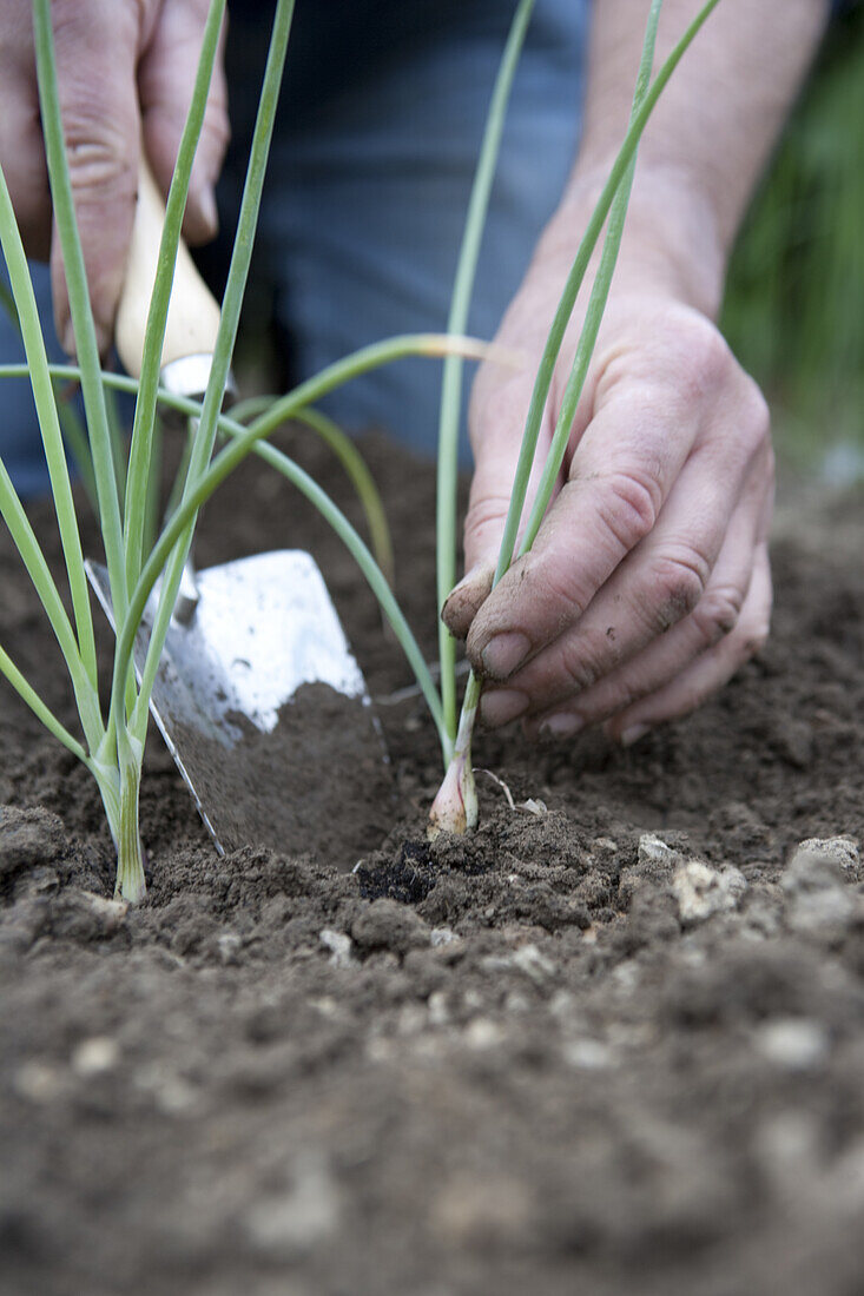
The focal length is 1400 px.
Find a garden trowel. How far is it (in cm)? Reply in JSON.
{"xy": [248, 642], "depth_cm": 43.8}
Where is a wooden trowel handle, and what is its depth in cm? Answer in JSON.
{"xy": [140, 280], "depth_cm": 40.5}
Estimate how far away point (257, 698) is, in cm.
42.4
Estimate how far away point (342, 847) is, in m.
0.40
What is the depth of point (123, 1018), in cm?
27.4
